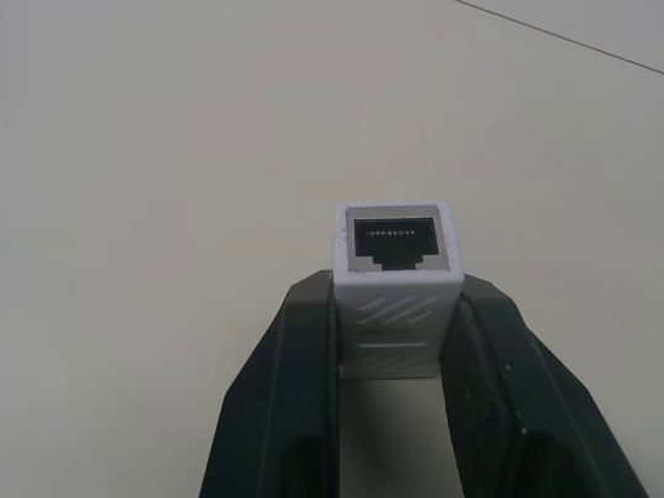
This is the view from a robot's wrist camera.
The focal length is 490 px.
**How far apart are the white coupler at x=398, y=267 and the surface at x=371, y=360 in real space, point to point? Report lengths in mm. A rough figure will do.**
21 millimeters

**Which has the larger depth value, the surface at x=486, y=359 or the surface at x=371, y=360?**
the surface at x=371, y=360

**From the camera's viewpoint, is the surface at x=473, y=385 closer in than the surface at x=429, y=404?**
yes

